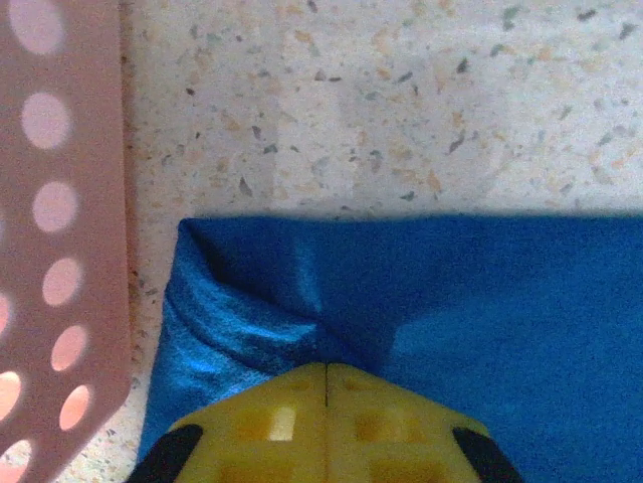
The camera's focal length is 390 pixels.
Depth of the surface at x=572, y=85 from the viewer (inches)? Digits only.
2.7

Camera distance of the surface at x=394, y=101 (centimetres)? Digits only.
7.6

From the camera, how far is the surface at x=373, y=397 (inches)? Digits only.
2.9

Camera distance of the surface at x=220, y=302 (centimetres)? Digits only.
8.9

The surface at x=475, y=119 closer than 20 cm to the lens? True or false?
true

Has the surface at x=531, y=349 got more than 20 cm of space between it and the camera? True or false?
false

